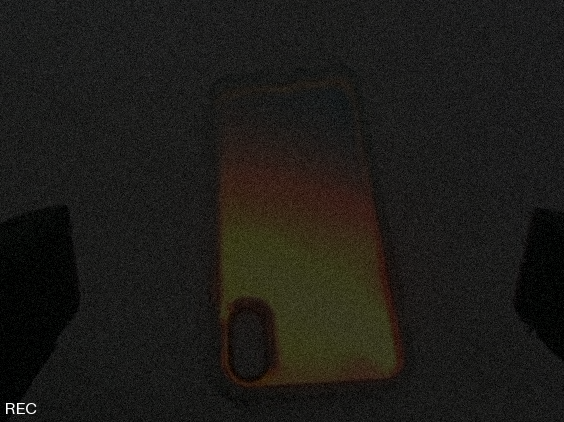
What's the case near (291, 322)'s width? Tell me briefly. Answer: Something like 0.073 m.
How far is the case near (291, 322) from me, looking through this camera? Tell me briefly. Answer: About 0.179 m from the camera.
